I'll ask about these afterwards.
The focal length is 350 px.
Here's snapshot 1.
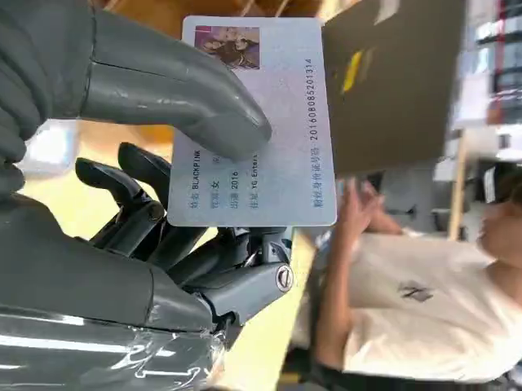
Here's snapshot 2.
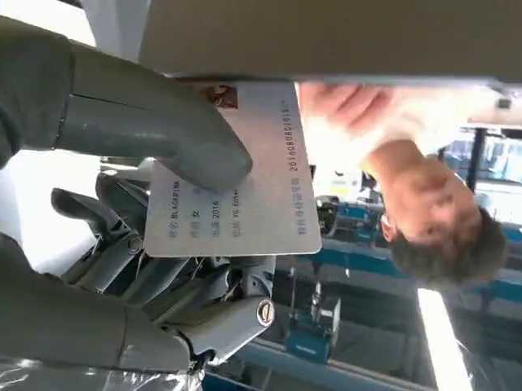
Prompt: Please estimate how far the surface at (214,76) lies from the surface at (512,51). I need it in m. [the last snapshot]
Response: 0.100

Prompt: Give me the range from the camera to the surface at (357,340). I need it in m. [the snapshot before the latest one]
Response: 0.717

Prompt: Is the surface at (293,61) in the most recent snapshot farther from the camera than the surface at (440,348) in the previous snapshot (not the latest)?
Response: no

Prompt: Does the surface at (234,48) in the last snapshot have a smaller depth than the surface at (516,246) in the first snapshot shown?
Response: yes

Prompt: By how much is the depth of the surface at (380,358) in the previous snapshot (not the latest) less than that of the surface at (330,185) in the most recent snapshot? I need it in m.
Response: 0.829

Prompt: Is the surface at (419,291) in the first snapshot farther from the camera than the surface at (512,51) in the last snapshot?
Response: yes

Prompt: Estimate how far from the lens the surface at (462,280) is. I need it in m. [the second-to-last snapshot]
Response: 0.759

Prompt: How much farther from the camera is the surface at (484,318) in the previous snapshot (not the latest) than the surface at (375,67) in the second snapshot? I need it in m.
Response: 0.579

